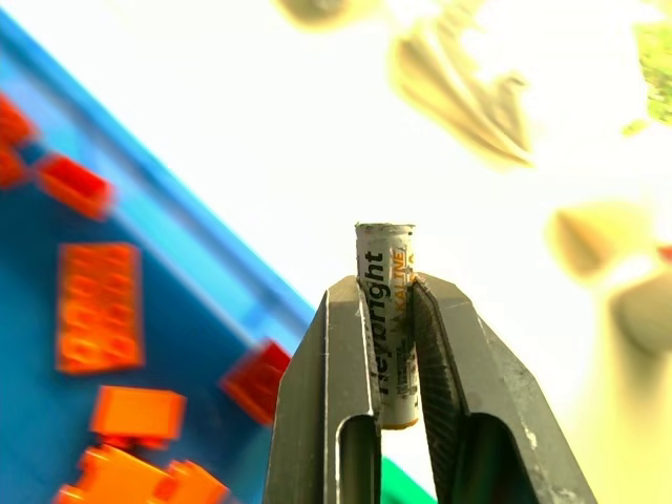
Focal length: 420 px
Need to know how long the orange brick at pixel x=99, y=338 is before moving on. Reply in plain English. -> At its longest, the orange brick at pixel x=99, y=338 measures roughly 6.2 cm.
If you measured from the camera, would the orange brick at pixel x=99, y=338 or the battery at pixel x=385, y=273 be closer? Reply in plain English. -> Checking the orange brick at pixel x=99, y=338 against the battery at pixel x=385, y=273, the one with less depth is the battery.
